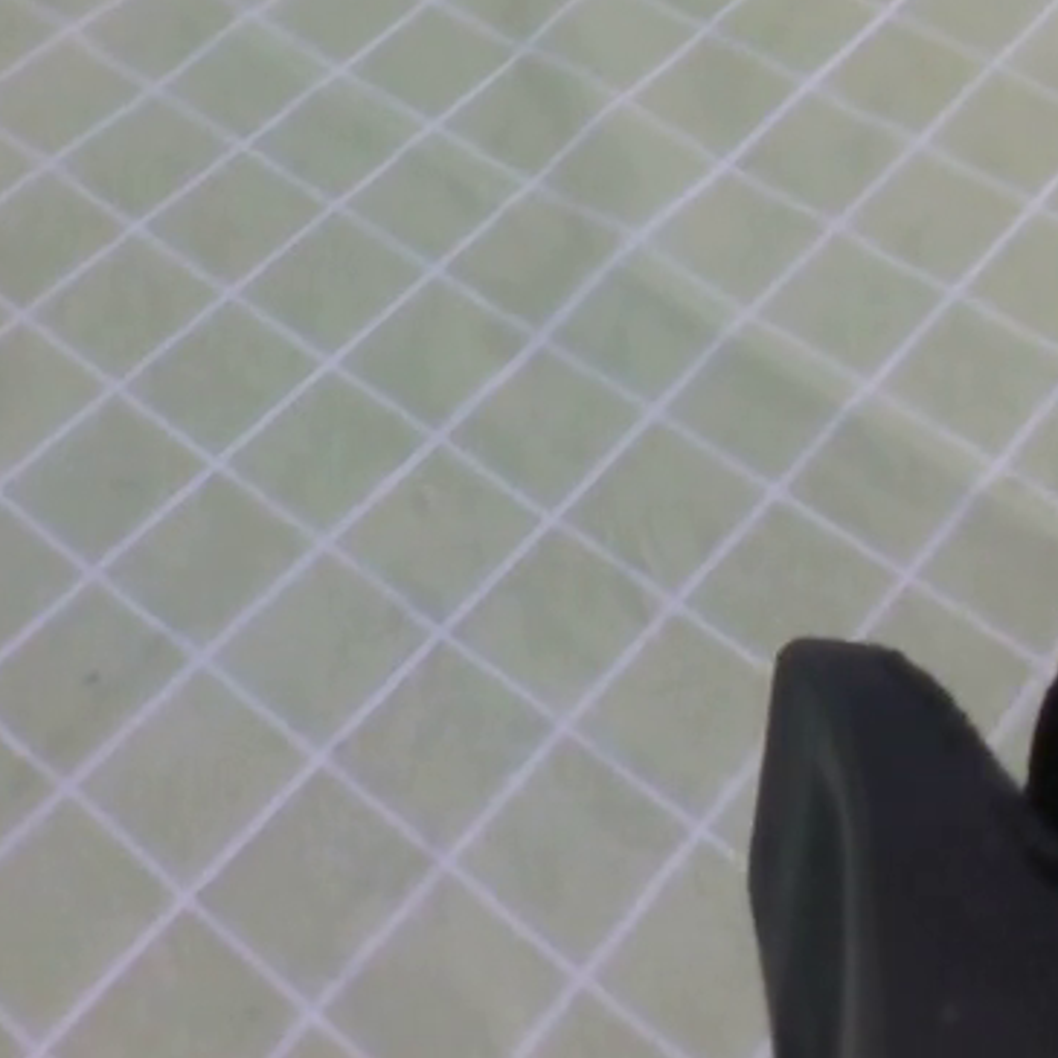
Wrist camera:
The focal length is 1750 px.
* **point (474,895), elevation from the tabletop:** 0 cm
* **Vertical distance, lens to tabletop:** 40 cm
